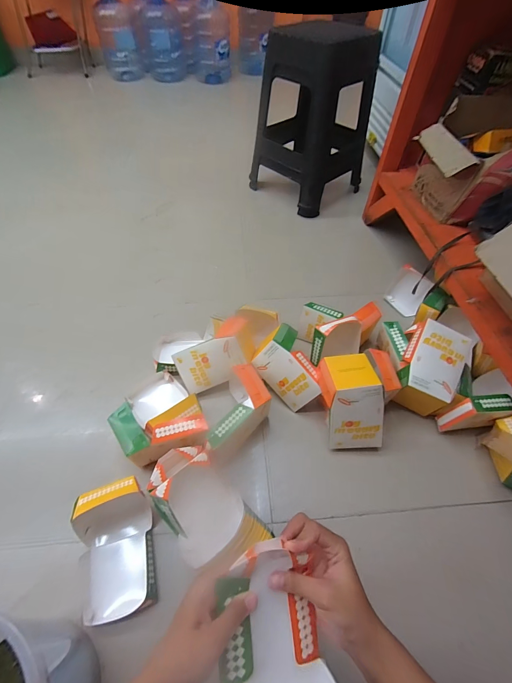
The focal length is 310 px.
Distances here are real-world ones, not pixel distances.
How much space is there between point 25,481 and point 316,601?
65.5 centimetres

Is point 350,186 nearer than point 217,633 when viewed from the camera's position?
No

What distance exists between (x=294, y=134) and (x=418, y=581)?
1.659m

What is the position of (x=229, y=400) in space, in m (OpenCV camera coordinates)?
(-0.062, 0.139, 0.738)

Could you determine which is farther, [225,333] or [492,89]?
[492,89]

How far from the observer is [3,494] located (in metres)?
0.631

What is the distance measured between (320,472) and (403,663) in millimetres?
451

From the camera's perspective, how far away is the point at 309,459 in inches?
29.08

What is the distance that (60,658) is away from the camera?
44.5cm

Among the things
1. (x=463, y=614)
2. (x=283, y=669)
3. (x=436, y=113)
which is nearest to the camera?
(x=283, y=669)

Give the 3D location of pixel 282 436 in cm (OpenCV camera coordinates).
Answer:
(6.3, 23.0, 75.5)

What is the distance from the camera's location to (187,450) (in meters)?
0.535

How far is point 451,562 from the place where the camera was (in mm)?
637

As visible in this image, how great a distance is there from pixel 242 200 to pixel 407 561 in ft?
4.339

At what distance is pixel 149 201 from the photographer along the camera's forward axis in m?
1.418

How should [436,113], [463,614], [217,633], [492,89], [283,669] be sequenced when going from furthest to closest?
[436,113] → [492,89] → [463,614] → [283,669] → [217,633]

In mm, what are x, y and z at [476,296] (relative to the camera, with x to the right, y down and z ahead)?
(505, -103, 712)

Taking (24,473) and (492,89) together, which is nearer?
(24,473)

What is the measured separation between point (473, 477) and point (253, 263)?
32.35 inches

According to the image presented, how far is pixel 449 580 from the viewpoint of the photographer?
0.626 m

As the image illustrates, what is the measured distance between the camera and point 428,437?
0.701m

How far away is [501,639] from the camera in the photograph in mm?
562

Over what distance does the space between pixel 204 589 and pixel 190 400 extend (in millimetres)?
365
